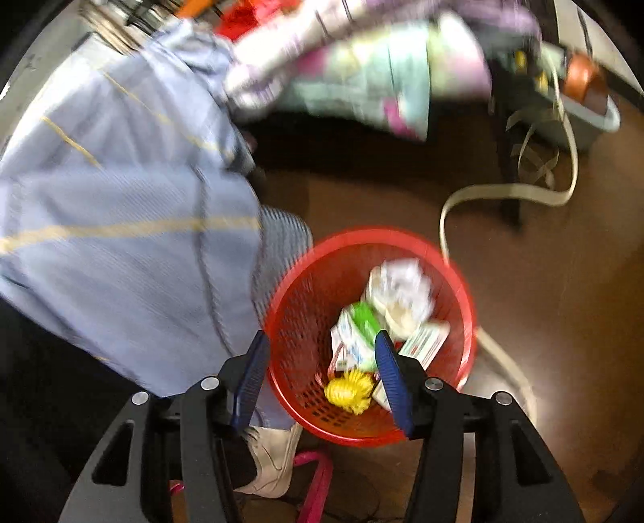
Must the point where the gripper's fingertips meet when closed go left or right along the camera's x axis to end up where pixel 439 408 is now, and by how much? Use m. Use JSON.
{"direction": "right", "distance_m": 0.033}

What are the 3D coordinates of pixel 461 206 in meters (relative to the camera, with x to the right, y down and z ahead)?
(0.249, -0.123, 0.387)

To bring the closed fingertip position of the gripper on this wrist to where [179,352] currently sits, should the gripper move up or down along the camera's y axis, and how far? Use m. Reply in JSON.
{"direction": "down", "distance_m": 0.021}

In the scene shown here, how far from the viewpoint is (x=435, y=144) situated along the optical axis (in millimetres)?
449

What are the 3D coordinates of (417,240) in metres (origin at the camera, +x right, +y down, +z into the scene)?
(0.089, -0.032, 0.223)

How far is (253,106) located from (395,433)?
0.48 metres

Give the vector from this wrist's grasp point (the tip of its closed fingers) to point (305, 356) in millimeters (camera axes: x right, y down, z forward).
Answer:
(-24, 65, 167)

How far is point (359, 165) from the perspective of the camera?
51.3 cm

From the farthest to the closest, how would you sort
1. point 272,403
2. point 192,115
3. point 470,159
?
point 470,159, point 192,115, point 272,403

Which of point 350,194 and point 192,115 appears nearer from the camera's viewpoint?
point 192,115

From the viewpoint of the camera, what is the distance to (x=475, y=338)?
0.17 meters

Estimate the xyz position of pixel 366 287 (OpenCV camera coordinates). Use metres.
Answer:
(0.053, 0.016, 0.305)

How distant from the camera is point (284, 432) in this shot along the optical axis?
33.2 cm

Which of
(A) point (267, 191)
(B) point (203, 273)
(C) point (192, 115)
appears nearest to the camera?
(B) point (203, 273)

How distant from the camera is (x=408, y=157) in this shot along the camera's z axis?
468 millimetres

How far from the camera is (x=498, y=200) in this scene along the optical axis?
0.36 m

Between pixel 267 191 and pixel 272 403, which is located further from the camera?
pixel 267 191

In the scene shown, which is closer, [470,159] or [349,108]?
[349,108]

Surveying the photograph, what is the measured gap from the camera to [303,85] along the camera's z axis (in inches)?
10.44

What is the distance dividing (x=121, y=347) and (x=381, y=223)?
0.43 m

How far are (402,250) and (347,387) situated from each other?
153 millimetres

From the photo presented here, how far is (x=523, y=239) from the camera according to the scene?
0.32m

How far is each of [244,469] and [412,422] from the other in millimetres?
316

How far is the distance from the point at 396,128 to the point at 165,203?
0.874 feet

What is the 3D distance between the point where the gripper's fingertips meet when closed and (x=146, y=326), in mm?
122

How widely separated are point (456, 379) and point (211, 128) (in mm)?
456

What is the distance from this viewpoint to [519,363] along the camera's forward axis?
27.0 cm
